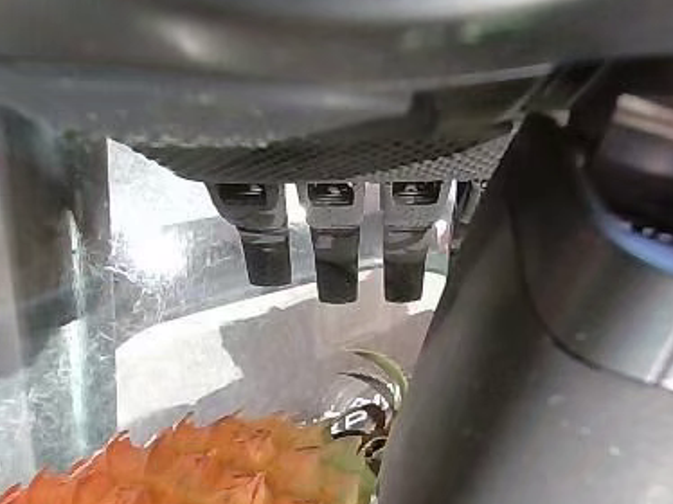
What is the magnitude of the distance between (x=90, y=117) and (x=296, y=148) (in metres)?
0.034

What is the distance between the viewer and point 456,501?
6.1 cm

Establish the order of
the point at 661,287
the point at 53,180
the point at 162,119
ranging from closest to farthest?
1. the point at 661,287
2. the point at 162,119
3. the point at 53,180

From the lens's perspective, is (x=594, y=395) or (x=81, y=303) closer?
(x=594, y=395)

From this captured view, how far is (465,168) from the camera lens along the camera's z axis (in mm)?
92

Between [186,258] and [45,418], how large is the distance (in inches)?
4.20

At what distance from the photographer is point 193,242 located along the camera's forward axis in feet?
0.948

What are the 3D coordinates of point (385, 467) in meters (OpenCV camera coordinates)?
(0.007, 0.032, 0.077)

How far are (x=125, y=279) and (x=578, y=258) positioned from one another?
0.847 ft

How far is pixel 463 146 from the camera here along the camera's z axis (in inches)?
3.09

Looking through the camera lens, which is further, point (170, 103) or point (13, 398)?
point (13, 398)

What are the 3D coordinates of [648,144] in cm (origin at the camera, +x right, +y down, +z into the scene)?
(2.9, -1.0, 5.1)

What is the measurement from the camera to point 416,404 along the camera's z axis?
0.069m

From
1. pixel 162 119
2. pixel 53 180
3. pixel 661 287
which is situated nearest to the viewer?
pixel 661 287

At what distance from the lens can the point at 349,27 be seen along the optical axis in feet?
0.169

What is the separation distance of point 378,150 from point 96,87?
4.0 centimetres

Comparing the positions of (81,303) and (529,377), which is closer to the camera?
(529,377)

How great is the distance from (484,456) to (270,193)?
0.098m

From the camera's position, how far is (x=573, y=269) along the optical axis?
48 millimetres

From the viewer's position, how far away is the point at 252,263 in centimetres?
18.0

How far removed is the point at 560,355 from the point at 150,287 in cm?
26.2

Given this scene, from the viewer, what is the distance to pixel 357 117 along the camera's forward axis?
66 mm

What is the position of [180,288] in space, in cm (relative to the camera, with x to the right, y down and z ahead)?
(-8.4, 2.1, 29.6)
